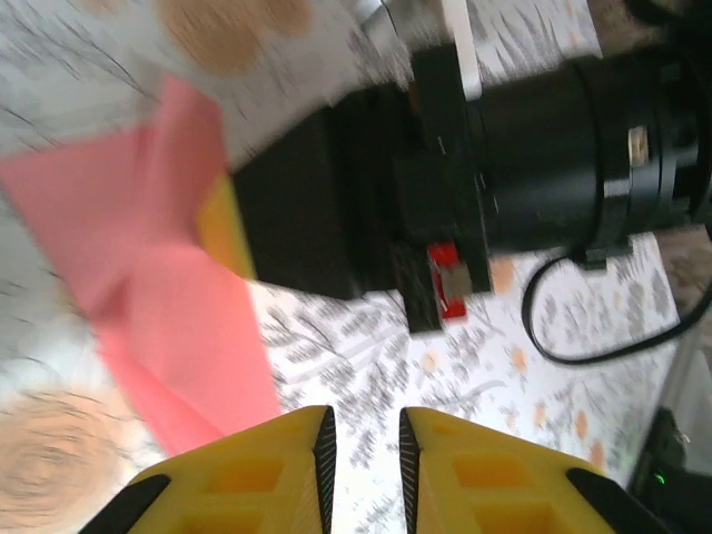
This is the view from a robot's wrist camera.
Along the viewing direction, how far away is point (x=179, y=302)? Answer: About 15.9 cm
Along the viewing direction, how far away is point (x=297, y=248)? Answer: About 13.1 cm
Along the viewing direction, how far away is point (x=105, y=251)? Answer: About 14.5 cm
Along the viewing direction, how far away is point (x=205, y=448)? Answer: About 7.0 cm
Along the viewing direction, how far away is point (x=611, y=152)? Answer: About 11.0 cm
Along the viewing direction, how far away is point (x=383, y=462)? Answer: About 21.2 cm
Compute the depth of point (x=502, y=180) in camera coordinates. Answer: About 11.6 cm
